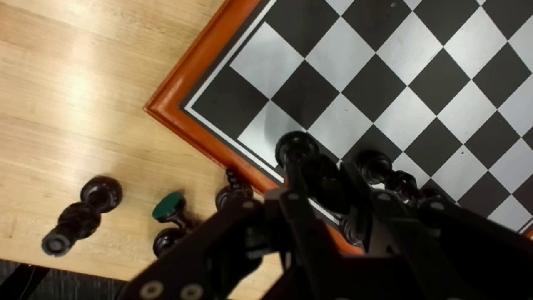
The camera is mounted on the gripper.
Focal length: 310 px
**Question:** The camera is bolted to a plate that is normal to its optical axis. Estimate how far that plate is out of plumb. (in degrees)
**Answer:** 73

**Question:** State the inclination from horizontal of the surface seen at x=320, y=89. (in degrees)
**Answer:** 2

